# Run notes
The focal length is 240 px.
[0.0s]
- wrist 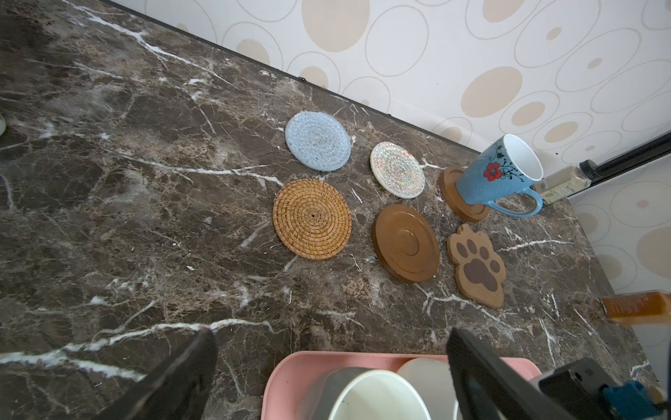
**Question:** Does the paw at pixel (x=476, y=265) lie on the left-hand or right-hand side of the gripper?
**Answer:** Right.

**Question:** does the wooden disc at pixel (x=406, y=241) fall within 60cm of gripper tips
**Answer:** Yes.

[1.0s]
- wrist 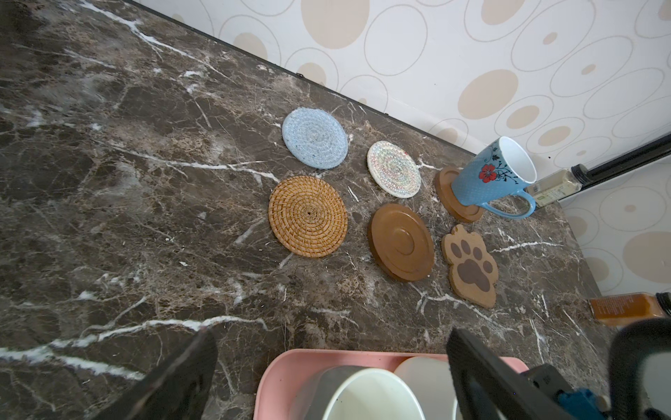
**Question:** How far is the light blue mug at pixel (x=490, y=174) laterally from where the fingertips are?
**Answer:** Right: 25.0cm.

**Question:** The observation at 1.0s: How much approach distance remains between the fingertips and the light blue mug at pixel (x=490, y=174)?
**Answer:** 28.8cm.

